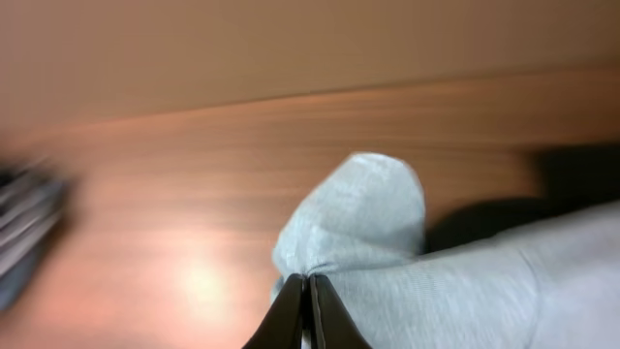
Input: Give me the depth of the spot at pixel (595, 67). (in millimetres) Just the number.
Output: 396
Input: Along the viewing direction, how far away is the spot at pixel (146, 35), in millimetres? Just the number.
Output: 424
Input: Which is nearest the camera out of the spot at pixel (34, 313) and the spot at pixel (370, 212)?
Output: spot at pixel (370, 212)
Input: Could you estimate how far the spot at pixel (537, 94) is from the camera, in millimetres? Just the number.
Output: 402
